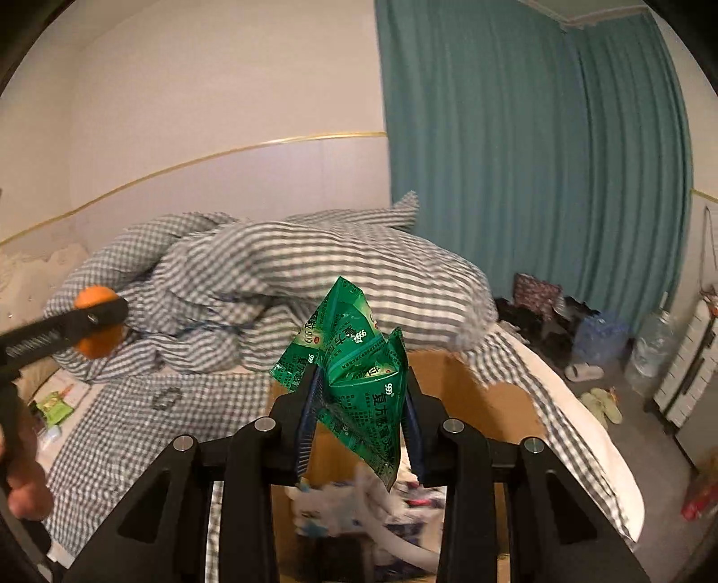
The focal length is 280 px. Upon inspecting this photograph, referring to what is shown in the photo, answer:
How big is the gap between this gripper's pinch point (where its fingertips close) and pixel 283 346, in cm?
46.4

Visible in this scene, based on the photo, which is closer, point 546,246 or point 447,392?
point 447,392

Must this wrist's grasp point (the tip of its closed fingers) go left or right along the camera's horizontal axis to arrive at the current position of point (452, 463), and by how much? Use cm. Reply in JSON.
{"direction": "right", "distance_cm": 2.5}

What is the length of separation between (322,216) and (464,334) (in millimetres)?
708

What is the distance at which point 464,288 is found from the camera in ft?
1.435

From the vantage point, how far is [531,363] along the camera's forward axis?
48.9 centimetres

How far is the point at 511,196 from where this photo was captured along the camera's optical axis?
148.5cm

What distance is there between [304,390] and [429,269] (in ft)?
1.282

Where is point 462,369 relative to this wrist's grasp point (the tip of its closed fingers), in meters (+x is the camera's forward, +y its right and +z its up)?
(0.206, 0.132, -0.052)

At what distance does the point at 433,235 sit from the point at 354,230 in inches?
43.94

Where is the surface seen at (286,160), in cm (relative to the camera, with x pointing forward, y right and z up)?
(120.3, -35.9, 69.0)

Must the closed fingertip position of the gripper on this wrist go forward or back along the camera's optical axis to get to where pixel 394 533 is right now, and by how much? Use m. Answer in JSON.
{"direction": "forward", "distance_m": 0.085}

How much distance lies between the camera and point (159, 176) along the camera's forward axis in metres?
1.103

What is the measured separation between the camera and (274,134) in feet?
3.732

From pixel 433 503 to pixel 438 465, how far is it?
0.266m

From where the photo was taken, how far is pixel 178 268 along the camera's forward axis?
19.74 inches

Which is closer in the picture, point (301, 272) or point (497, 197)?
point (301, 272)

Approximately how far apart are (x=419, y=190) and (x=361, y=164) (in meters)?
0.354

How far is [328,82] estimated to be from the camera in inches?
41.04

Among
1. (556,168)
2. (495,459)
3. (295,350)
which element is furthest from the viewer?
(556,168)

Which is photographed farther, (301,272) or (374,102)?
(374,102)

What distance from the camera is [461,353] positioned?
1.710 ft

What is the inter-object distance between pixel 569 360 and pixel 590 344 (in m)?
0.170

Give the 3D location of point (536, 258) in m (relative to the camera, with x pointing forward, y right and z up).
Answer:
(1.726, 1.306, 0.314)

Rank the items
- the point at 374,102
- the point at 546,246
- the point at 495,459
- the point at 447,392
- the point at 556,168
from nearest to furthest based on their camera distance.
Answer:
the point at 495,459
the point at 447,392
the point at 374,102
the point at 556,168
the point at 546,246

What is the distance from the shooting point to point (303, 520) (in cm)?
22.9

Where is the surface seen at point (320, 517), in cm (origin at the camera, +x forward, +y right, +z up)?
(23.1, -4.2, -23.3)
